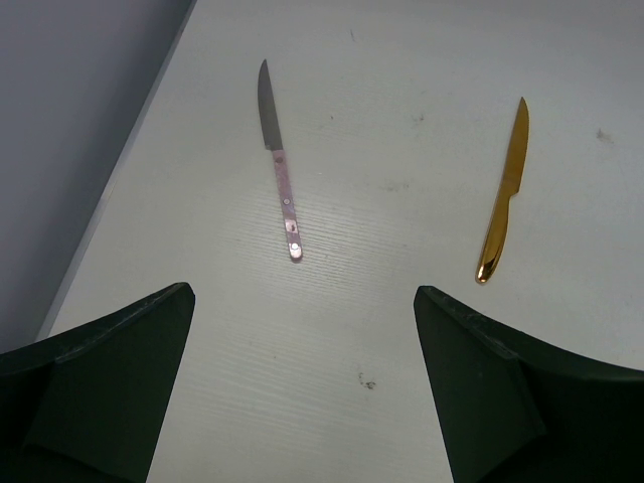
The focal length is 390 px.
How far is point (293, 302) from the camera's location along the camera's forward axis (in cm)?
35.3

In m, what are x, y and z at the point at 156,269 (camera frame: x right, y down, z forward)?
(-0.150, 0.019, 0.363)

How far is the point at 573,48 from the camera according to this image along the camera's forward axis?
44.3 cm

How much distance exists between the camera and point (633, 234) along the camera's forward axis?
37.4 cm

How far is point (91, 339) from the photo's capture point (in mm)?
90

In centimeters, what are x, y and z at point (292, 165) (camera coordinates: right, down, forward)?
(-2.6, -8.3, 39.6)

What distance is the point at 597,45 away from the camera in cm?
44.4

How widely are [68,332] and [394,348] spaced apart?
28.4cm

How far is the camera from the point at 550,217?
379 mm

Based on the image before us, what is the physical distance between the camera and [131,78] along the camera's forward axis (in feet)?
1.417

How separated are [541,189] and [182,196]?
1.168 ft

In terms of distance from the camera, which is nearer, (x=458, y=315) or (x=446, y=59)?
(x=458, y=315)

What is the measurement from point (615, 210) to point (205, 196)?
402 millimetres

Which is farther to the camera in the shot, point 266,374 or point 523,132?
point 523,132

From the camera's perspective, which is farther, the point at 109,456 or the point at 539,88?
the point at 539,88

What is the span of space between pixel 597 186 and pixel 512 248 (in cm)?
11.5

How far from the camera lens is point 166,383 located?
0.126m

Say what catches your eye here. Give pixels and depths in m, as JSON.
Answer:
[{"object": "pink handle", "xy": [279, 166], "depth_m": 0.394}]
